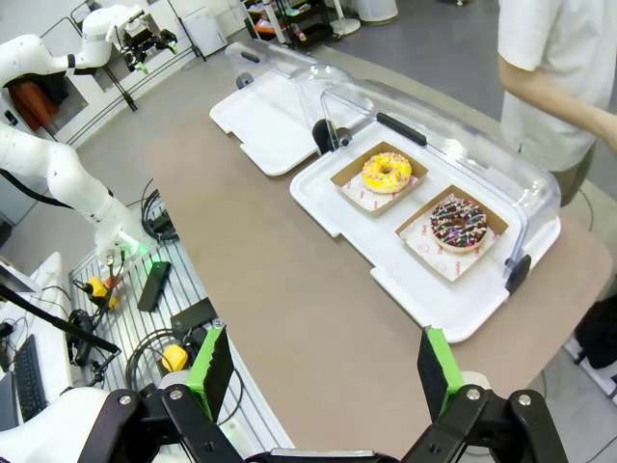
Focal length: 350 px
(1) How wide is the yellow donut where the fingers would close on it? Roughly is fine.
Solution: approximately 9 cm
(2) Quick check: how far is the yellow donut at (x=387, y=173) from the white tray at (x=457, y=306)? Roughly is fine.
Solution: approximately 29 cm
(3) From this vantage point, how far off is the white tray at (x=457, y=306)? Roughly is fine.
Solution: approximately 48 cm
(4) How far is the cardboard box at (x=373, y=203) from me, looking through this camera? Roughly is fine.
Solution: approximately 63 cm
